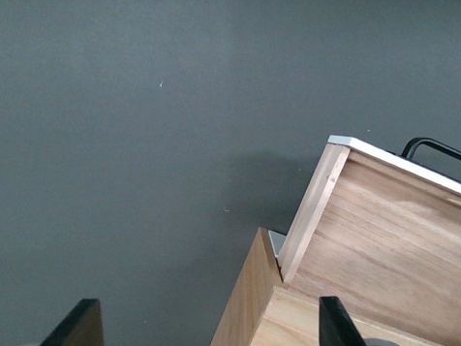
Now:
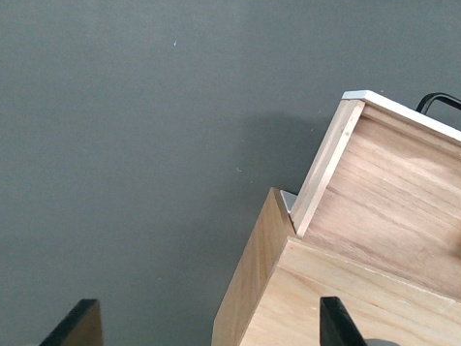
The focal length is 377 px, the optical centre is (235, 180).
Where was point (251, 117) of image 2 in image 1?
[238, 157]
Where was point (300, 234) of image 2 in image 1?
[287, 281]
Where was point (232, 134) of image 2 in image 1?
[219, 173]
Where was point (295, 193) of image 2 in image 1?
[284, 234]
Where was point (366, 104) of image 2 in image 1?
[351, 150]
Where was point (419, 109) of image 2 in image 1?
[405, 153]
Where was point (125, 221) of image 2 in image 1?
[109, 263]
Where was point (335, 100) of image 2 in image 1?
[322, 140]
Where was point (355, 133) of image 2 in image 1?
[342, 177]
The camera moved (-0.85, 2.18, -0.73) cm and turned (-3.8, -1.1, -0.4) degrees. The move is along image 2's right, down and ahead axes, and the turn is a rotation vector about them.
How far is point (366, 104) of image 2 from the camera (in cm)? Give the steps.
In image 1: (351, 150)
Lens distortion: small
With the camera's turn undone = (351, 150) rotated by (3.8, 1.1, 0.4) degrees = (360, 125)
Disparity in y = 125 − 104 = 21 px
Pixels from centre = 125 − 180 = -55 px
Depth = (focal length × move down − pixels from centre × move ahead) / disparity = (377 × 2.18 − (-55) × (-0.73)) / 21 = (821.86 − 40.15) / 21 = 781.71 / 21 = 37.2 cm
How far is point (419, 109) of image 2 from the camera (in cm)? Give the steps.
In image 1: (405, 153)
Lens distortion: small
With the camera's turn undone = (405, 153) rotated by (3.8, 1.1, 0.4) degrees = (415, 129)
Disparity in y = 129 − 109 = 20 px
Pixels from centre = 129 − 180 = -51 px
Depth = (focal length × move down − pixels from centre × move ahead) / disparity = (377 × 2.18 − (-51) × (-0.73)) / 20 = (821.86 − 37.23) / 20 = 784.63 / 20 = 39.2 cm
